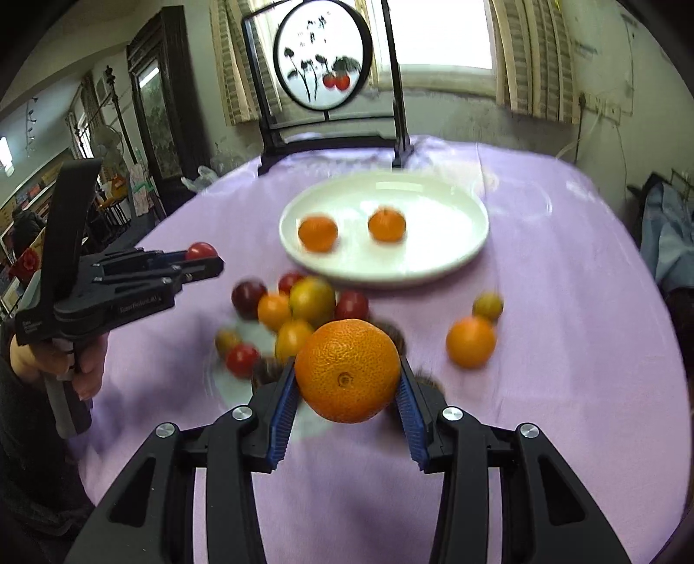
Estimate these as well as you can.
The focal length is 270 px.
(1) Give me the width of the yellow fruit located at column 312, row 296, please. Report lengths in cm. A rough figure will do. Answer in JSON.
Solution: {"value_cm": 4}
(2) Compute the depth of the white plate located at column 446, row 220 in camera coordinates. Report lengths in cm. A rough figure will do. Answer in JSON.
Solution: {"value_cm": 32}
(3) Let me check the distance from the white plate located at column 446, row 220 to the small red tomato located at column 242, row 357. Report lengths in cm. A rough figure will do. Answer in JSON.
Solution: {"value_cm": 29}
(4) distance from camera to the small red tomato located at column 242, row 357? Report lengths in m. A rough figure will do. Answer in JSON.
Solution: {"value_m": 0.20}
